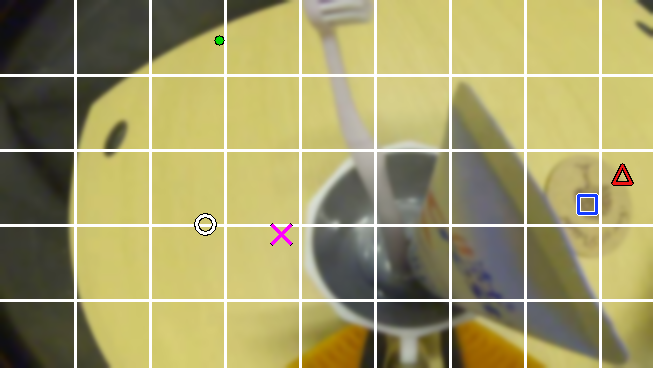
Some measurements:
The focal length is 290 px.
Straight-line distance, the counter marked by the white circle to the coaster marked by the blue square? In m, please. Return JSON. {"estimate_m": 0.325}
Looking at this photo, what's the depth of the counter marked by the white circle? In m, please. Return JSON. {"estimate_m": 0.242}
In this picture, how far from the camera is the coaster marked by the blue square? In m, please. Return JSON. {"estimate_m": 0.152}
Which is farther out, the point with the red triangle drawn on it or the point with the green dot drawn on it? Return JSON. {"estimate": "point with the green dot drawn on it"}
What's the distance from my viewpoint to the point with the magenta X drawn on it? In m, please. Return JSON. {"estimate_m": 0.217}
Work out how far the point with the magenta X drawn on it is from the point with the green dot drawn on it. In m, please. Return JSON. {"estimate_m": 0.343}
